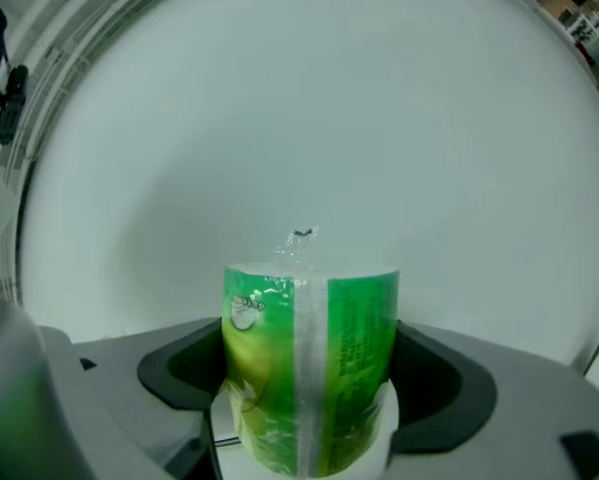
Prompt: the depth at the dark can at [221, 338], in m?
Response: no dark can in view

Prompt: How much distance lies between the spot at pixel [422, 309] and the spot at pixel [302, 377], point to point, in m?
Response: approximately 0.151 meters

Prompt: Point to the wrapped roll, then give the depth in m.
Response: [309, 367], 0.070 meters

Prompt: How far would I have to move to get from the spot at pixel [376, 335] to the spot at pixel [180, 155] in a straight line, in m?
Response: approximately 0.257 meters

